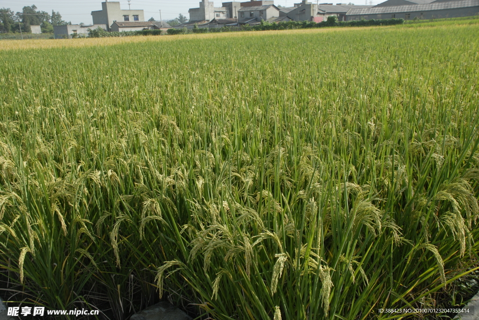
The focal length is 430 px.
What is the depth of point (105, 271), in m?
1.390
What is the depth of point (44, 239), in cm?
138.0
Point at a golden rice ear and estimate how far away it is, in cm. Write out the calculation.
Position in the image: (325, 286)
Edges: (324, 266), (326, 317)
Size in pixels = √((326 - 324)² + (317 - 266)²) = 51 px
True size ≈ 16.0 cm
Distance = focal length × true size / size in pixels = 430 × 16.0 / 51 = 134.9 cm
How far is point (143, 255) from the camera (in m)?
1.385
